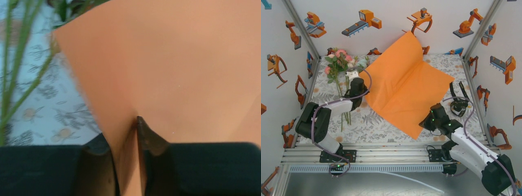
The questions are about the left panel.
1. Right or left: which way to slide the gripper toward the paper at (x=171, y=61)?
right
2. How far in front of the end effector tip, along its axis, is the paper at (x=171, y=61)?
7.2 centimetres
